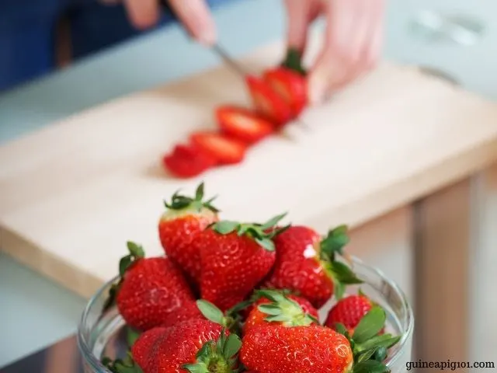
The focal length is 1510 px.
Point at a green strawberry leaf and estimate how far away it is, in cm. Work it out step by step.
Position in the image: (377, 342)
Edge pixels: (356, 346), (400, 339)
Apparent size = √((400 - 356)² + (346 - 339)²) = 45 px
Actual size ≈ 2.1 cm
Depth = focal length × actual size / apparent size = 1510 × 2.1 / 45 = 70.5 cm
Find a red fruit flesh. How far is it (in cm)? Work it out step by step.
Position in the image: (155, 295)
Edge pixels: (120, 287), (197, 308)
Apparent size = √((197 - 120)² + (308 - 287)²) = 80 px
Actual size ≈ 4.0 cm
Depth = focal length × actual size / apparent size = 1510 × 4.0 / 80 = 75.5 cm
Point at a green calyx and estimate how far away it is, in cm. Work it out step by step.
Position in the image: (253, 230)
Edge pixels: (210, 227), (287, 228)
Apparent size = √((287 - 210)² + (228 - 227)²) = 77 px
Actual size ≈ 3.8 cm
Depth = focal length × actual size / apparent size = 1510 × 3.8 / 77 = 74.5 cm
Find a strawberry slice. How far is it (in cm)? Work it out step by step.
Position in the image: (243, 123)
Edge pixels: (216, 114), (270, 133)
Apparent size = √((270 - 216)² + (133 - 114)²) = 57 px
Actual size ≈ 4.6 cm
Depth = focal length × actual size / apparent size = 1510 × 4.6 / 57 = 121.9 cm
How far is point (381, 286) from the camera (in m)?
0.777
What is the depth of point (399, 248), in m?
1.131
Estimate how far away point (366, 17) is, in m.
1.319
